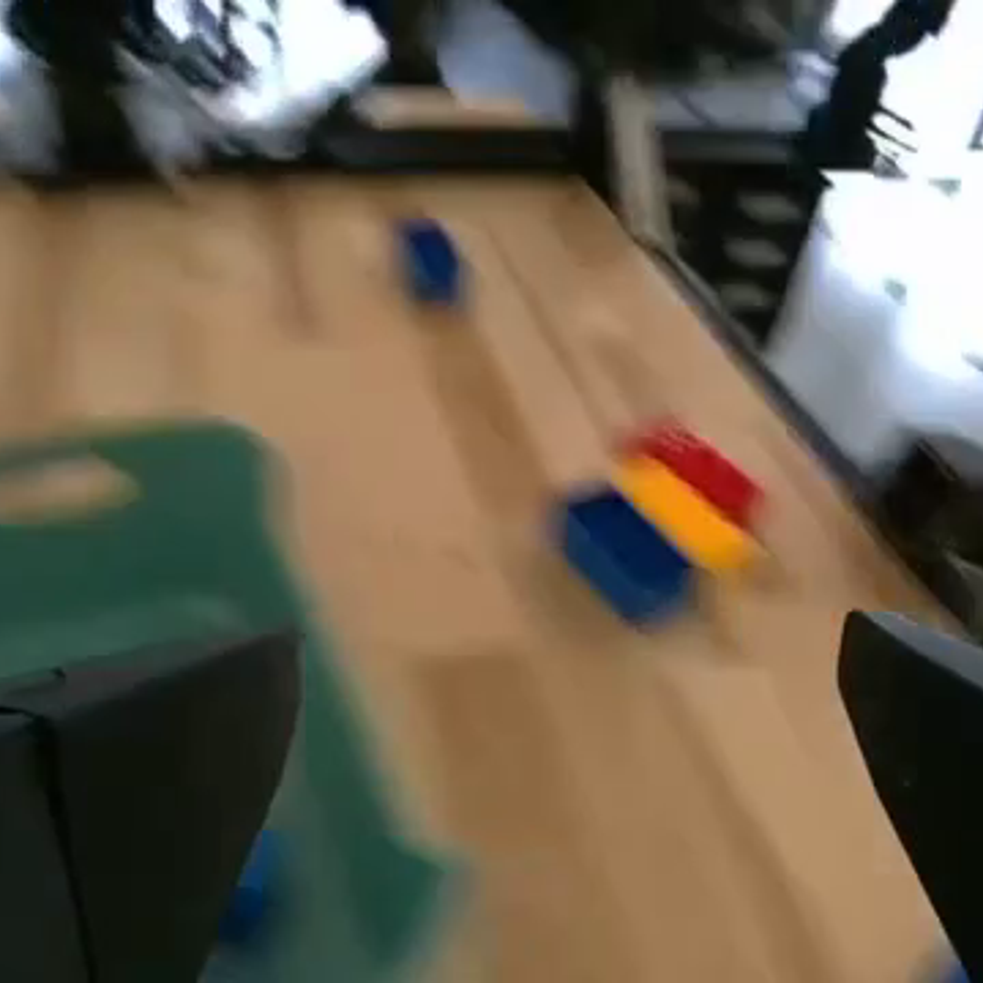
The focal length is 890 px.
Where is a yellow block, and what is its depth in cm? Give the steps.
Position in the image: (708, 536)
Edge pixels: (620, 465), (742, 567)
Apparent size = √((742 - 620)² + (567 - 465)²) = 159 px
Actual size ≈ 7.1 cm
Depth = focal length × actual size / apparent size = 890 × 7.1 / 159 = 39.7 cm
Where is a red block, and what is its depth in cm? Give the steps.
Position in the image: (664, 440)
Edge pixels: (642, 432), (757, 505)
Apparent size = √((757 - 642)² + (505 - 432)²) = 136 px
Actual size ≈ 6.5 cm
Depth = focal length × actual size / apparent size = 890 × 6.5 / 136 = 42.5 cm
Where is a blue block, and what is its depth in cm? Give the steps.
Position in the image: (623, 555)
Edge pixels: (571, 500), (674, 609)
Apparent size = √((674 - 571)² + (609 - 500)²) = 150 px
Actual size ≈ 6.4 cm
Depth = focal length × actual size / apparent size = 890 × 6.4 / 150 = 38.0 cm
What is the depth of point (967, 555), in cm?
38.0
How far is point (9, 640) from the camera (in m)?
0.311
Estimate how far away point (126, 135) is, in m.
0.605
